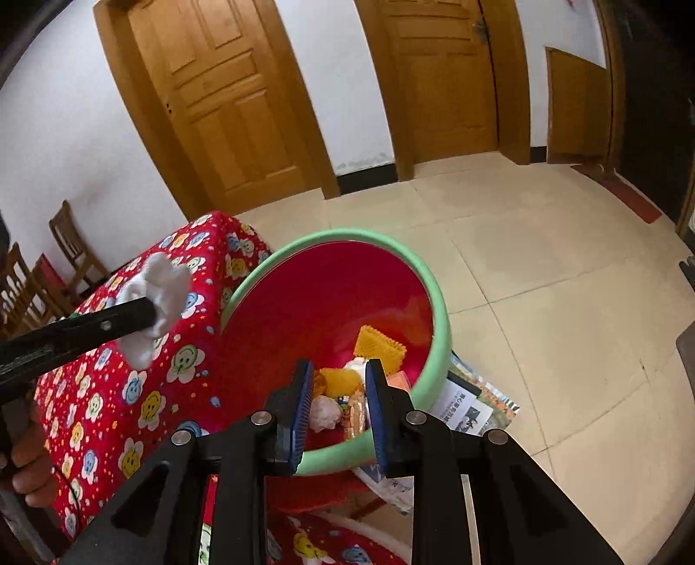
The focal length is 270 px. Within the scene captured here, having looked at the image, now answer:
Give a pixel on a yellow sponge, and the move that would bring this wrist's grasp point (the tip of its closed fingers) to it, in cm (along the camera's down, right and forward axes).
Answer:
(380,348), offset (4.0, 5.7, 26.7)

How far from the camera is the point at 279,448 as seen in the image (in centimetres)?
6.8

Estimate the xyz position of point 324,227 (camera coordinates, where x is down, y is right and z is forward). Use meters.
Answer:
(-0.350, -0.086, 1.322)

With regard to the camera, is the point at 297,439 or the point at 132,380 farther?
the point at 132,380

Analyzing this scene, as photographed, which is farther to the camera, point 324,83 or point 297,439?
point 324,83

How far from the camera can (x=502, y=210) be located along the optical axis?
1.089 meters

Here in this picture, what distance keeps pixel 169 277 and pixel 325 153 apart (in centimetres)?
140.2

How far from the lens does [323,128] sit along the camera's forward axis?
1.199 metres

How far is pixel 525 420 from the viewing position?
0.525 meters

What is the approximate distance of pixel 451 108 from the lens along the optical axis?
1.304 metres

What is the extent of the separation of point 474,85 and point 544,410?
183.1cm

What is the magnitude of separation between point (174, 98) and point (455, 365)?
1907 mm

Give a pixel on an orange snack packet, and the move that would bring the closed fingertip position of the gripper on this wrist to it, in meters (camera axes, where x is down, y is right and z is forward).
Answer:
(356, 413), offset (0.131, 0.021, 0.233)

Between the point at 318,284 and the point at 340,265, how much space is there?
42 millimetres

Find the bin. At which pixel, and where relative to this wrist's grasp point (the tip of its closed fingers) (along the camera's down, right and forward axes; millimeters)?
(439, 313), offset (-24, 73, 65)

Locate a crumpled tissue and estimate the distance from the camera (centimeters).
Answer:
(324, 413), 36.7 centimeters

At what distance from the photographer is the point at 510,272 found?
84.9 centimetres

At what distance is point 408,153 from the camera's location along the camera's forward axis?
1.335 metres

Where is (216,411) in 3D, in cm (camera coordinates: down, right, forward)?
(8.0, -8.7, 16.1)

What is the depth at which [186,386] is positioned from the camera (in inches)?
6.79

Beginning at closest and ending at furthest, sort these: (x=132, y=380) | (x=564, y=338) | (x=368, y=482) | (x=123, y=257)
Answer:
(x=132, y=380) → (x=368, y=482) → (x=564, y=338) → (x=123, y=257)
